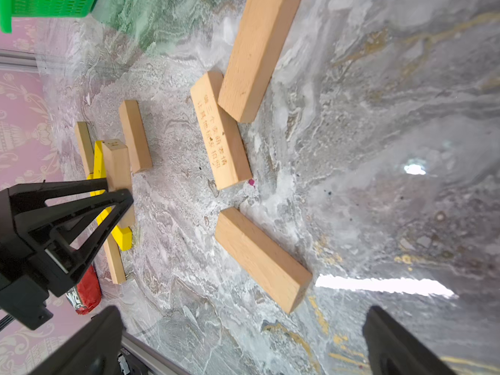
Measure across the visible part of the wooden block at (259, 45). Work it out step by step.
Real size: about 2.7 cm
Opposite edges: (236, 37), (280, 53)
Apparent size = sqrt((280 - 236)^2 + (53 - 37)^2) = 47 px
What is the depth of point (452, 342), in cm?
10.7
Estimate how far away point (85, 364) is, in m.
0.076
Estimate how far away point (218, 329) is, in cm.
24.0
